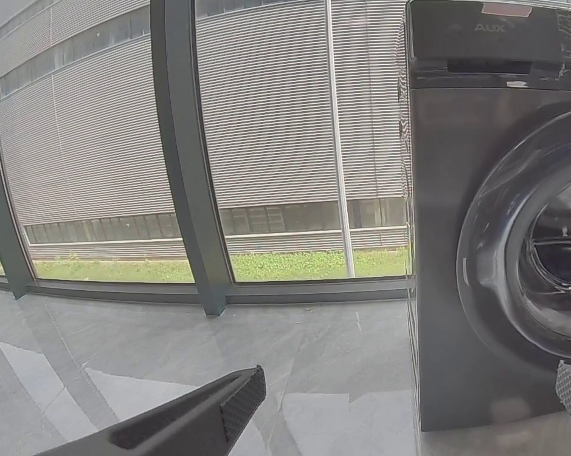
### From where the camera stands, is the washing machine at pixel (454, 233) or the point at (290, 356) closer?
The washing machine at pixel (454, 233)

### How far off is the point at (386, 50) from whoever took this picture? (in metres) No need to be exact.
Roughly 0.92 m

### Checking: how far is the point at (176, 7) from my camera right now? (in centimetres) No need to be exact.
Roughly 98 cm

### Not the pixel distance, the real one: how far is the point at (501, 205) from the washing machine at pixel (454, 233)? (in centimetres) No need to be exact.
Roughly 8 cm

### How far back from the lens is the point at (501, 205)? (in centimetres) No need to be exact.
Roughly 38 cm

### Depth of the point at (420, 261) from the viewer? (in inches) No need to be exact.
Roughly 18 in

